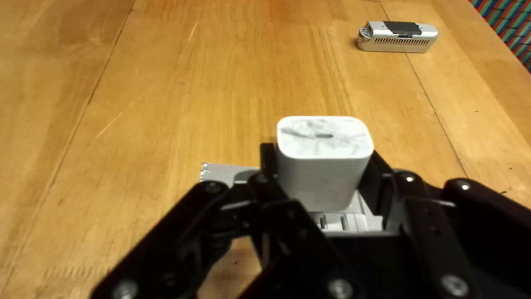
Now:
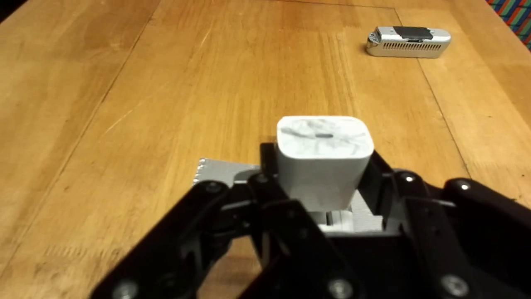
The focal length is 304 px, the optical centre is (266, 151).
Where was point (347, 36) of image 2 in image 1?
[337, 30]
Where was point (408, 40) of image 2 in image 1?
[398, 35]
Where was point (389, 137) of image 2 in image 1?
[387, 134]
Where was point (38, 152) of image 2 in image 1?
[22, 162]
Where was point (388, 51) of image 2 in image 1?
[379, 46]
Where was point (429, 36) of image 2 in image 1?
[418, 32]
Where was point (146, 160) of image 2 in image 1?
[145, 167]
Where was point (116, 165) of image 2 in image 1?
[113, 174]
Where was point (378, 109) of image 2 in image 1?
[374, 106]
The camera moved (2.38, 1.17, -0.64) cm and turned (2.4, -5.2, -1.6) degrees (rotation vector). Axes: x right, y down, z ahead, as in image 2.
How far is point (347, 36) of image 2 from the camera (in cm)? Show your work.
Same point in image 1: (337, 30)
Lens distortion: small
Corrected for the turn = (337, 30) rotated by (-2.4, 5.2, 1.6) degrees = (369, 44)
Shift in x = 369 − 347 = 22 px
Pixels from centre = 369 − 266 = 103 px
Depth = (focal length × move right − pixels from centre × move ahead) ÷ shift = (304 × 2.38 − 103 × (-0.64)) ÷ 22 = (723.52 − (-65.92)) ÷ 22 = 789.44 ÷ 22 = 35.9 cm
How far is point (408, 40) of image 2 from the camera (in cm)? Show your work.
Same point in image 1: (398, 35)
Lens distortion: small
Corrected for the turn = (398, 35) rotated by (-2.4, 5.2, 1.6) degrees = (433, 49)
Shift in x = 433 − 408 = 25 px
Pixels from centre = 433 − 266 = 167 px
Depth = (focal length × move right − pixels from centre × move ahead) ÷ shift = (304 × 2.38 − 167 × (-0.64)) ÷ 25 = (723.52 − (-106.88)) ÷ 25 = 830.4 ÷ 25 = 33.2 cm
